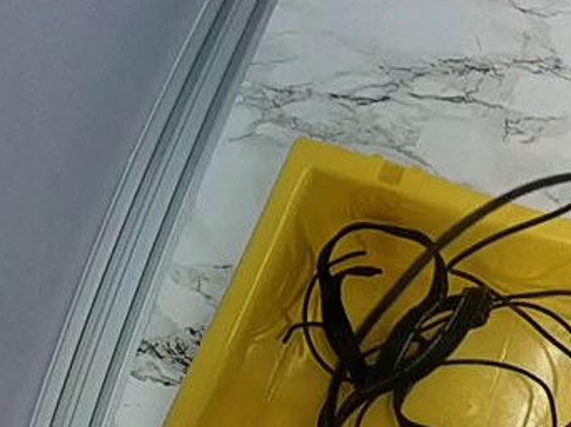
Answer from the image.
From the camera, how far is the surface at (107, 180)? (Unit: cm) Return JSON.
Answer:
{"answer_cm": 32.5}
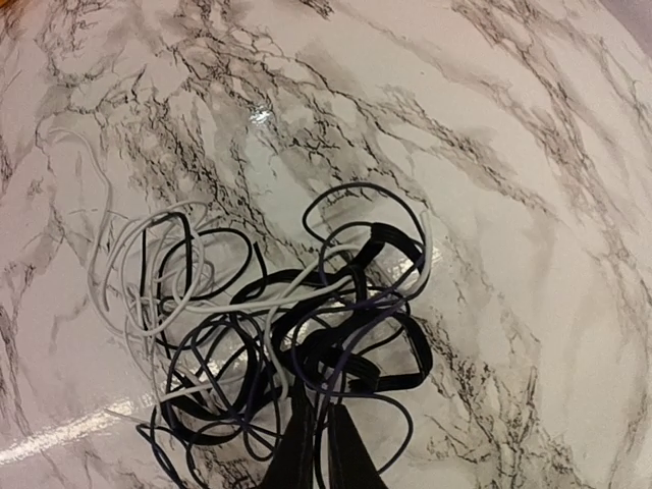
From the camera, how far is the surface at (392, 449)? (Unit: cm) Return JSON.
Answer:
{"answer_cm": 14.6}
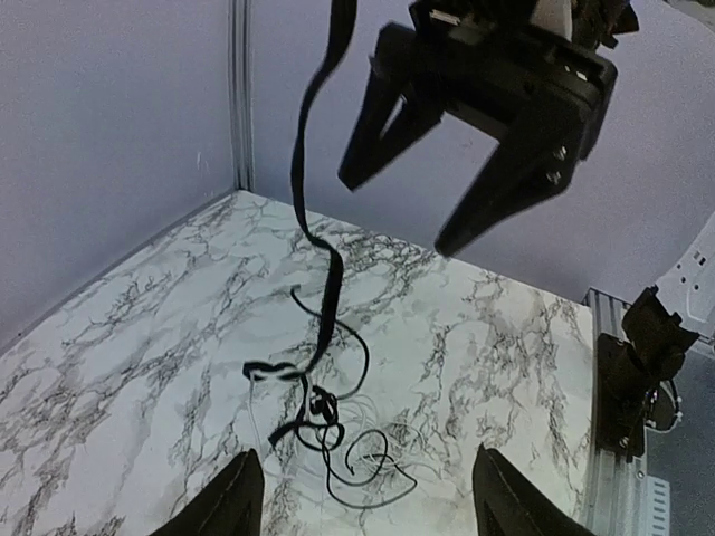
From the camera, how far is the surface at (397, 400)? (Unit: cm) Return JSON.
Answer:
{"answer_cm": 38.6}
